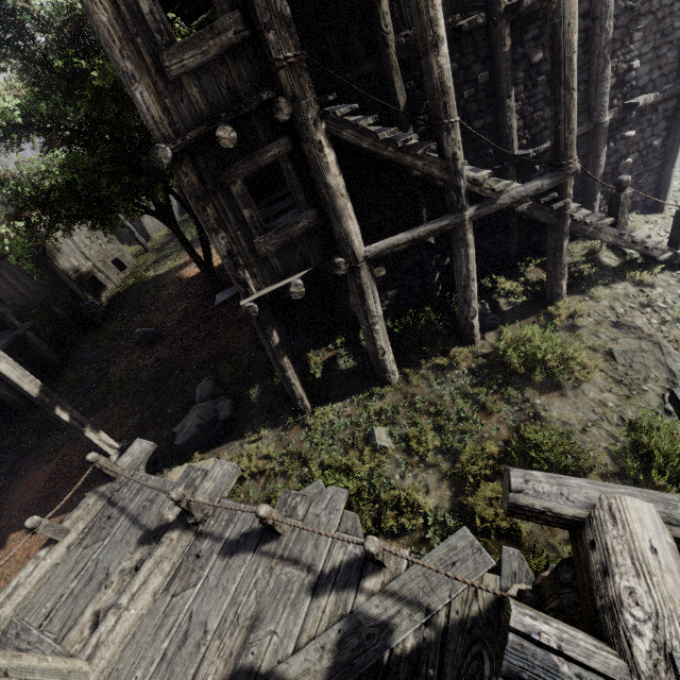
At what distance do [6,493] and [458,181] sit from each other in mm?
15598

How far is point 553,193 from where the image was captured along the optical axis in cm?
703

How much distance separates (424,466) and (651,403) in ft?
15.3

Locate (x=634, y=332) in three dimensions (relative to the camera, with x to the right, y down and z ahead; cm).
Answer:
(647, -17, 746)

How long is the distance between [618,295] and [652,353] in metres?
1.94

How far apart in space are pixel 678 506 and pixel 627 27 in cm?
1111

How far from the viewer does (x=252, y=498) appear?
7621mm

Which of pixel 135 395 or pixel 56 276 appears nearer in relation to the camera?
pixel 135 395

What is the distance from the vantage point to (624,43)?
25.9 ft

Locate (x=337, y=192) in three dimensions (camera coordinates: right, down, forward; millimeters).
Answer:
(-47, -2631, 6078)

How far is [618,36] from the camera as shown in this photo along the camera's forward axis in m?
7.82

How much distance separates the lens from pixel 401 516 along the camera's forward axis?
20.3 feet

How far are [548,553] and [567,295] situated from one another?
20.6 ft

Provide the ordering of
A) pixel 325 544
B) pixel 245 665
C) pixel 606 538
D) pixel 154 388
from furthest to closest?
pixel 154 388 → pixel 325 544 → pixel 245 665 → pixel 606 538

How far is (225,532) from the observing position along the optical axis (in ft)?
16.7

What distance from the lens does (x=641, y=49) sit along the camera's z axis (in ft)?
26.4

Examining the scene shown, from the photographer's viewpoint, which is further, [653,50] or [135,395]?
[135,395]

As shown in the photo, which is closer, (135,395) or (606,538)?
(606,538)

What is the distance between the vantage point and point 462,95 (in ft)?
25.4

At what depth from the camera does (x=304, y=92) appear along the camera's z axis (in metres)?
5.24

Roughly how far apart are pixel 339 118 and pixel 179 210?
28.0 m

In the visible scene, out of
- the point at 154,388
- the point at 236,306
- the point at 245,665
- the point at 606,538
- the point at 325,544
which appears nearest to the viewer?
the point at 606,538

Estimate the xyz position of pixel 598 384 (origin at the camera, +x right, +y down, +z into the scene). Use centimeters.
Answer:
(525, 90, 690)
